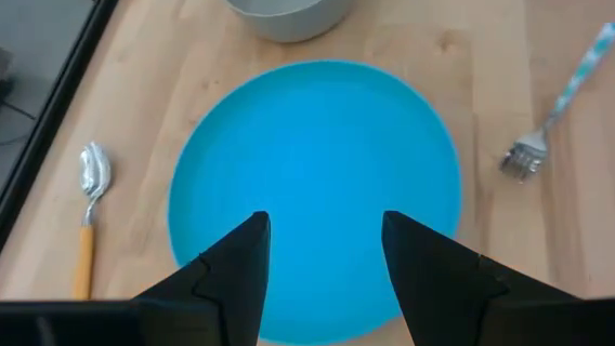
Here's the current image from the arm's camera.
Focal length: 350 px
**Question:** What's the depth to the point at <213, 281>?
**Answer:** about 6.3 cm

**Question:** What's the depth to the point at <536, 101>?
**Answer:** about 30.6 cm

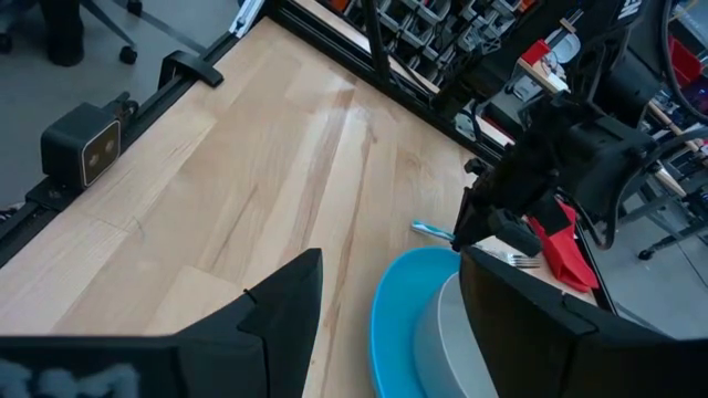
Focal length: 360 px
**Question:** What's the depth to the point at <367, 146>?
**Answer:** about 51.6 cm

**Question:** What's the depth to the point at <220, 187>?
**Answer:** about 33.8 cm

